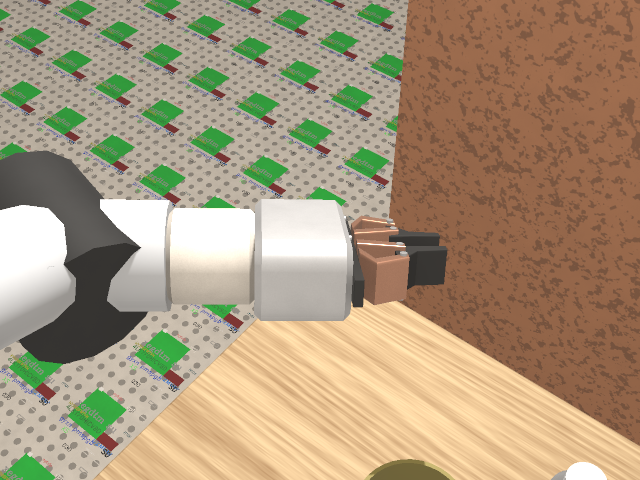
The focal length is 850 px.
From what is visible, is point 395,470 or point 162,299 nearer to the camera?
point 162,299

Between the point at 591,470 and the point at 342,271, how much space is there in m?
0.270

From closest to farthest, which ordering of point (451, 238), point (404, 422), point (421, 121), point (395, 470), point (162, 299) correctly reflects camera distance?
1. point (162, 299)
2. point (395, 470)
3. point (404, 422)
4. point (421, 121)
5. point (451, 238)

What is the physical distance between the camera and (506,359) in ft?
3.389

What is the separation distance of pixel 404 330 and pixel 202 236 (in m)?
0.354

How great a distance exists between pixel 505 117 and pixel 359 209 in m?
1.421

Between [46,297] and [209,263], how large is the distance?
98mm

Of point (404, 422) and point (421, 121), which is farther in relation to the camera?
point (421, 121)

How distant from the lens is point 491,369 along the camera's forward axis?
78.3cm

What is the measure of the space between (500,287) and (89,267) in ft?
1.919

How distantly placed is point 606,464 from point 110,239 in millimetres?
475

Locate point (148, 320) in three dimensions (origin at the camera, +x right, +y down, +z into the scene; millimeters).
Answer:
(-401, 188, 1982)

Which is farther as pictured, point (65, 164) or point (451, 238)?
point (451, 238)

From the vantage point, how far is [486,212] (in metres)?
0.895

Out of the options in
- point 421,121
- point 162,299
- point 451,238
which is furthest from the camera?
point 451,238

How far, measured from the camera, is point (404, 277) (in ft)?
1.671

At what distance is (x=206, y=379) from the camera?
77.6cm

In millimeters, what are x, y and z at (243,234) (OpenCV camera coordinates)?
(-46, -3, 507)

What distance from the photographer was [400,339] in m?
0.805

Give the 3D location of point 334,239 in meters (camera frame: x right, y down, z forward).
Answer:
(0.008, 0.000, 0.496)

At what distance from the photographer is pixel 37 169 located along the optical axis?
20.21 inches

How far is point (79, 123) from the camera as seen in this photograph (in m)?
2.440

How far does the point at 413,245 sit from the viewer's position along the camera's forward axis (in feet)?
1.797
